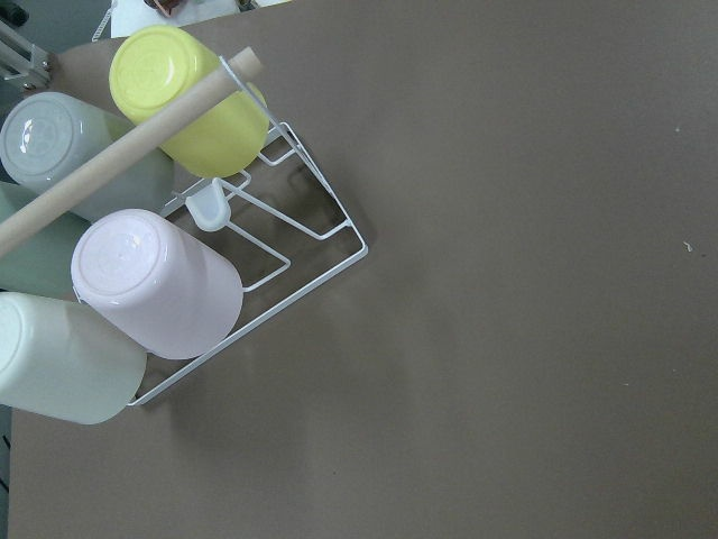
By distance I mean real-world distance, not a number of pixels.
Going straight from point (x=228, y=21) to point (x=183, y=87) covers 23.3 cm.
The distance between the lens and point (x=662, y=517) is 33.3 cm.
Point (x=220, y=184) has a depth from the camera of 26.7 cm.
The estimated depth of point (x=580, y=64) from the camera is 39.9 cm.
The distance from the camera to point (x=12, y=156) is 28.9 cm.
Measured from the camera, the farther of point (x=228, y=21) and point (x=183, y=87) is point (x=228, y=21).
